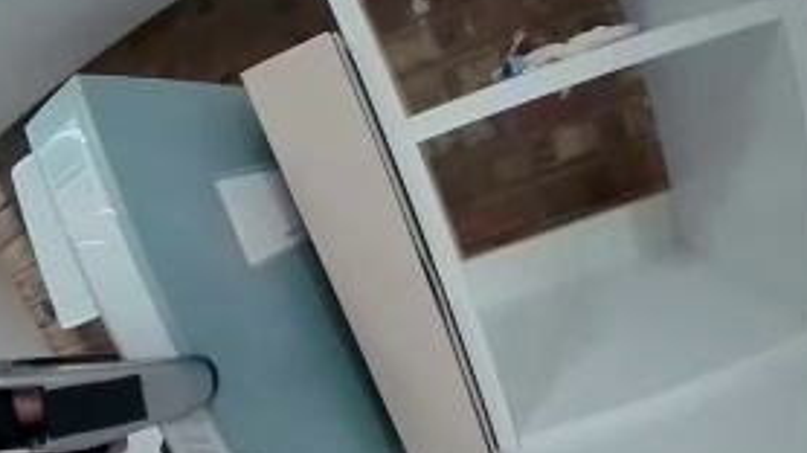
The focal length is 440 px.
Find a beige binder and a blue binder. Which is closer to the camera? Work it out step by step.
Beige binder: at (352, 242), depth ≈ 26.2 cm
Blue binder: at (210, 274), depth ≈ 22.7 cm
Depths: 22.7 < 26.2
Closer to the camera: blue binder
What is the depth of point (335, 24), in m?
0.51
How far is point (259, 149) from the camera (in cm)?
29.3
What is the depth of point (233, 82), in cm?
55.6
